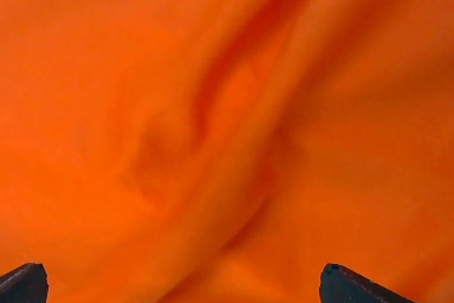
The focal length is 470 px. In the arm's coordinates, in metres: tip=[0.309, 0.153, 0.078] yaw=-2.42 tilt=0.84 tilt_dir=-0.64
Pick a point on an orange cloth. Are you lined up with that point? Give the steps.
Orange cloth: at (182, 117)
Going straight down, the gripper lands at: (210, 253)
Gap right in the image ≈ -0.013 m
Gap up in the image ≈ 0.058 m
Image right, in the arm's axes = (cos(yaw), sin(yaw)) = (cos(-2.42), sin(-2.42)) = (-0.751, -0.661)
Image up, in the arm's axes = (-sin(yaw), cos(yaw)) = (0.661, -0.751)
Move = gap right × image right + gap up × image up = -0.013 × (-0.751, -0.661) + 0.058 × (0.661, -0.751) = (0.048, -0.035) m
New position = tip + move = (0.309, 0.153) + (0.048, -0.035) = (0.357, 0.118) m
Length of the move = √(0.048² + (-0.035)²) = 0.059 m
Lined up (within 0.02 m)? 0.059 ≥ 0.02, so no
